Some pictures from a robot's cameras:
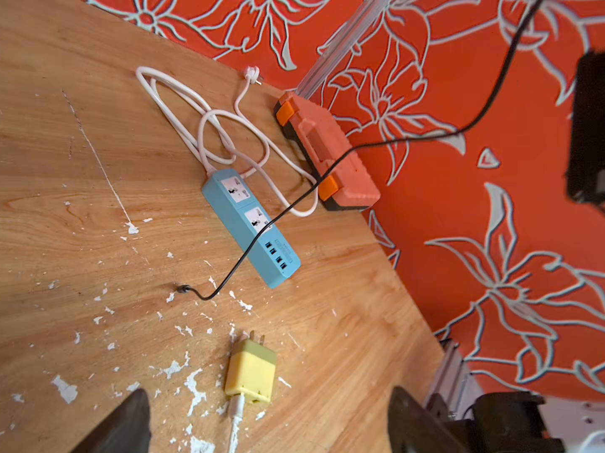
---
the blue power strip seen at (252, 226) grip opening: 57mm
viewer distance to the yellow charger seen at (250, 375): 258mm
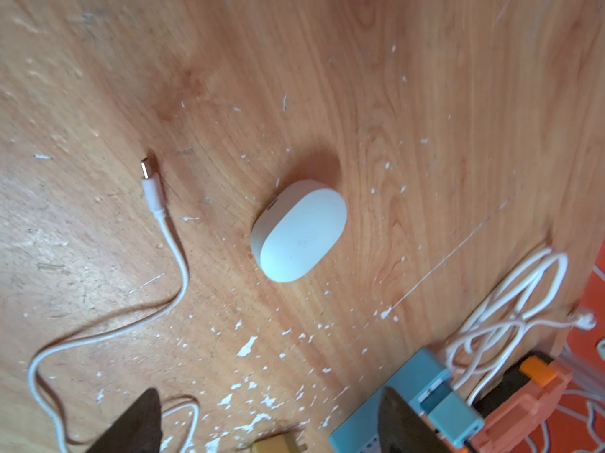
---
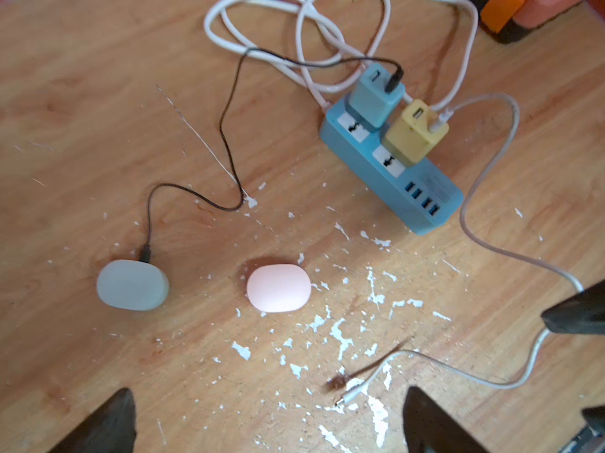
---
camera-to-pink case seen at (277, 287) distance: 255mm
